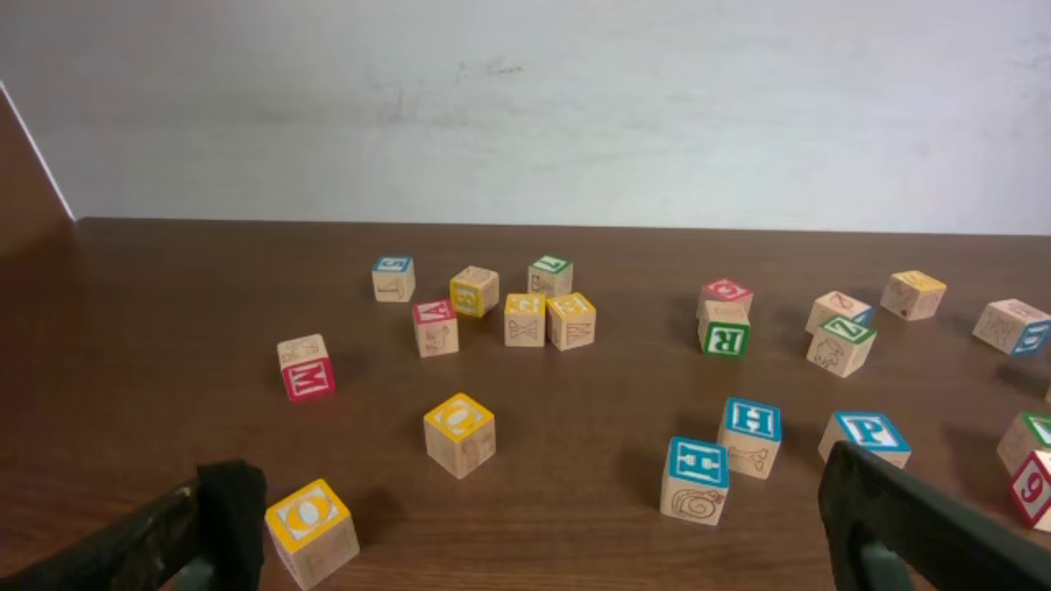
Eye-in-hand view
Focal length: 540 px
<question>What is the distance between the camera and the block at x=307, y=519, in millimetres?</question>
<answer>248 millimetres</answer>
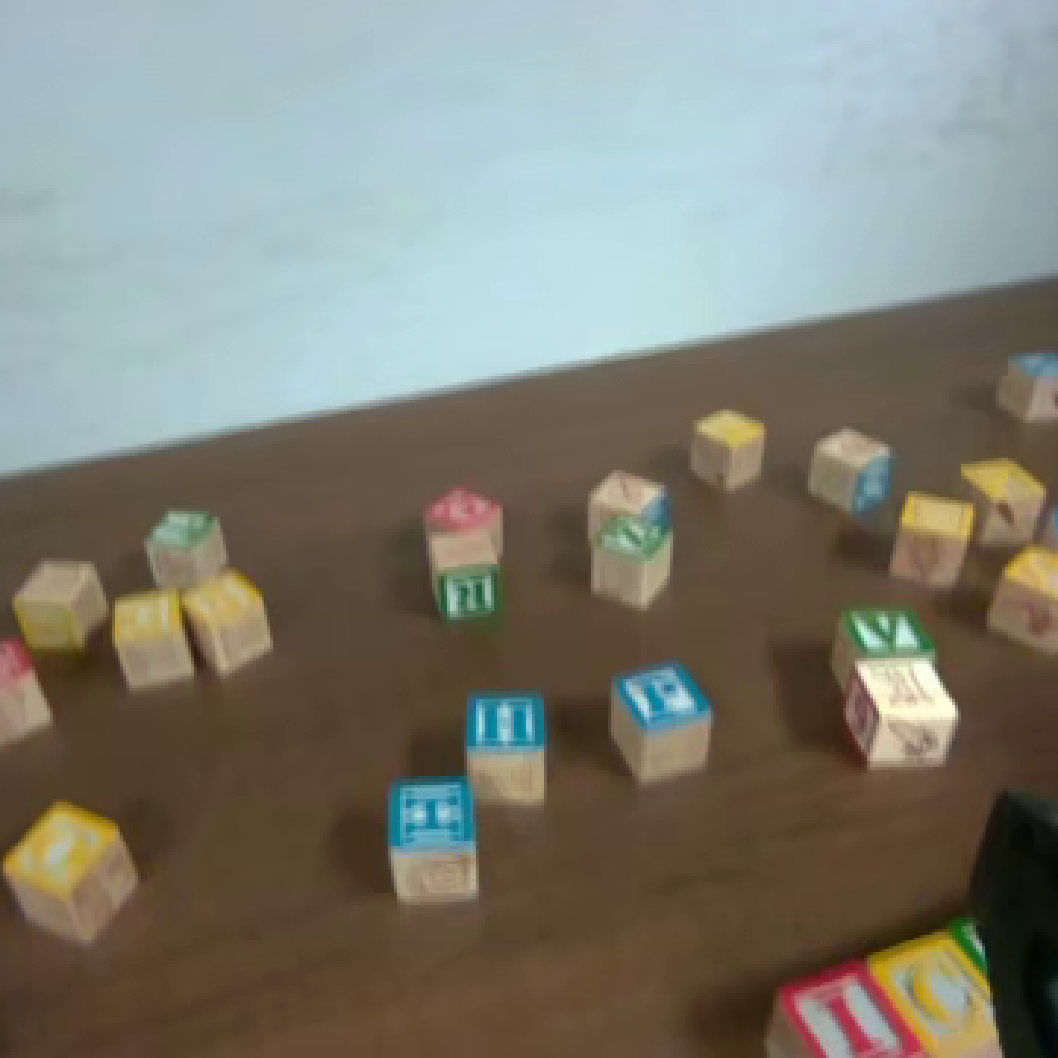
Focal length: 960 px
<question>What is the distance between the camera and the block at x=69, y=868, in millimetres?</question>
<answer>334 millimetres</answer>
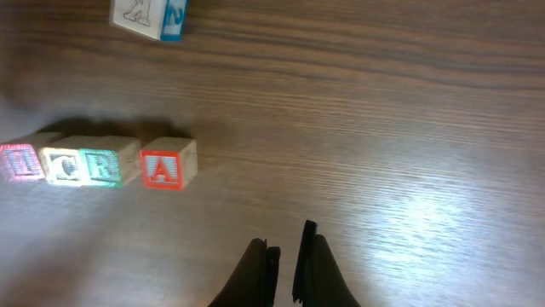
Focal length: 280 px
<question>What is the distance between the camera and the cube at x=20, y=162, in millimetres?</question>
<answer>210 millimetres</answer>
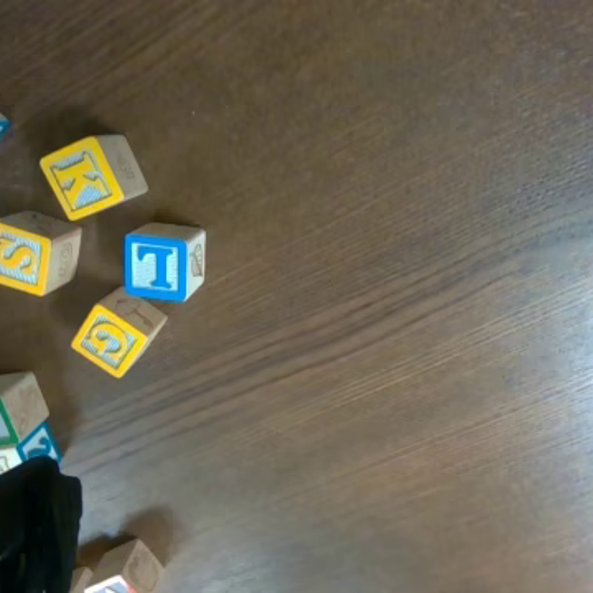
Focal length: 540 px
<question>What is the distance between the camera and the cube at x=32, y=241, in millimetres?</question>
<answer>253 millimetres</answer>
